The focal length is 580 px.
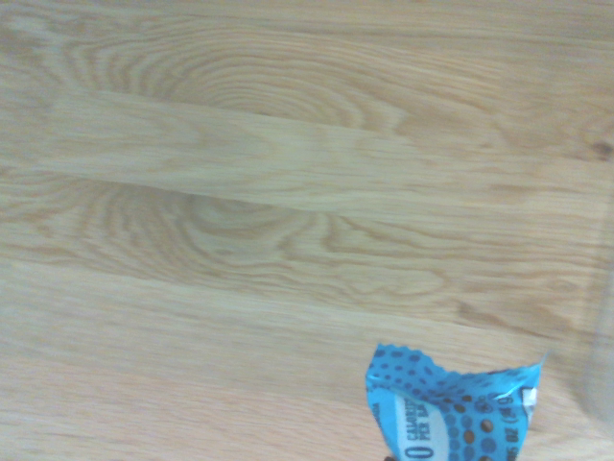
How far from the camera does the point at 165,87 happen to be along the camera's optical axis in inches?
13.44

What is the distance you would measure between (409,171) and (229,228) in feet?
0.352

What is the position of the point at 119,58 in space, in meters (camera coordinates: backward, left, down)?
(-0.343, 0.111, -0.098)

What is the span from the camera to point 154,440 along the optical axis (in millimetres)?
319

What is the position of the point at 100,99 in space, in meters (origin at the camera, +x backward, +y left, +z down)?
(-0.340, 0.121, -0.073)

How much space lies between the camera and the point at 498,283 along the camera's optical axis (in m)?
0.324

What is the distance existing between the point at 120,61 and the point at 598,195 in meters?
0.284

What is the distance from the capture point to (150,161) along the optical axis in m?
0.336

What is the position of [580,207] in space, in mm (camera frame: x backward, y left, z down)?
(-329, -153, -10)

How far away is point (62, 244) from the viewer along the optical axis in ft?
1.080

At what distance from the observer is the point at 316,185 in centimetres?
33.4

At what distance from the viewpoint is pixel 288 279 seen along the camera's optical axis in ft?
1.074

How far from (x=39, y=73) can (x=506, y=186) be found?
0.907 ft

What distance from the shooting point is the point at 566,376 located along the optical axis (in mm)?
319

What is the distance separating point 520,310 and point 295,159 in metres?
0.151

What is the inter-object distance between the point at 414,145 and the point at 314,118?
6.0 cm

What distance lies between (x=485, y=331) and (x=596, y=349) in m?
0.060

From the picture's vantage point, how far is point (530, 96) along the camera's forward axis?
0.338 m
